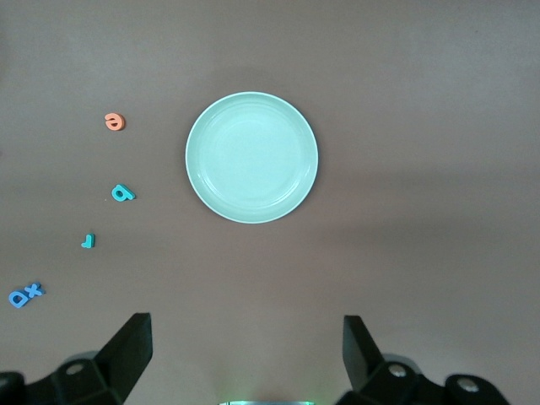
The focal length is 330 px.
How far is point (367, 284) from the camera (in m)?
0.575
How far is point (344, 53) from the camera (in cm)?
46.7
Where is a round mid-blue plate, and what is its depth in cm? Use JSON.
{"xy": [251, 156], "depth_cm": 50.5}
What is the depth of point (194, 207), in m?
0.534
